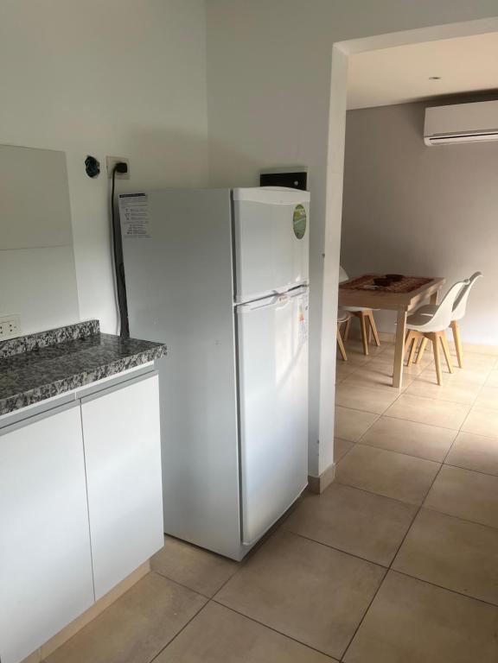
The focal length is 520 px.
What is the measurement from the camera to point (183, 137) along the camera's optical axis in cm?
242

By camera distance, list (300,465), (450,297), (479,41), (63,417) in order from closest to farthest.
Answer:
(63,417), (300,465), (479,41), (450,297)

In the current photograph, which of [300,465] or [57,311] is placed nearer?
[57,311]

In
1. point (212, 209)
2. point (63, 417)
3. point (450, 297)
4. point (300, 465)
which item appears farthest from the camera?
point (450, 297)

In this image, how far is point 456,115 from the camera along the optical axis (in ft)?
15.2

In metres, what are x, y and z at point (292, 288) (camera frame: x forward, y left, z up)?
(2.23, -0.19, 0.18)

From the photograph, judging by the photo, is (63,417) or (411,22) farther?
(411,22)

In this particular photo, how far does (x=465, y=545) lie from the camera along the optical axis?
226cm

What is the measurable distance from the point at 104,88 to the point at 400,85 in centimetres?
310

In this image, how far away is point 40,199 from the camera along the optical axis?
1.84 meters

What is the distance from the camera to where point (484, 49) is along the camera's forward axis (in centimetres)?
333

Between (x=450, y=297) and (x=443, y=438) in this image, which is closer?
(x=443, y=438)

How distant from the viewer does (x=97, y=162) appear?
6.62 feet

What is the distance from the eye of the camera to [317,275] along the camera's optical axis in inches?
95.6

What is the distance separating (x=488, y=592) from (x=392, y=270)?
3.90 m

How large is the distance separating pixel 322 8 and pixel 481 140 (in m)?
3.13

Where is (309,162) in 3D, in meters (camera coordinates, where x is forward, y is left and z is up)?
(2.32, -0.27, 0.76)

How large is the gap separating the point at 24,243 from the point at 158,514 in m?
1.12

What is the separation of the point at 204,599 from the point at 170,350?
37.7 inches

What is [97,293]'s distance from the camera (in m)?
2.12

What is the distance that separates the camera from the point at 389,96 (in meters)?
4.70

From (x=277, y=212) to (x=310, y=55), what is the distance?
0.76 metres

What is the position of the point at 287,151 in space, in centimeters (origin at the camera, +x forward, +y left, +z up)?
(236, -18, 82)
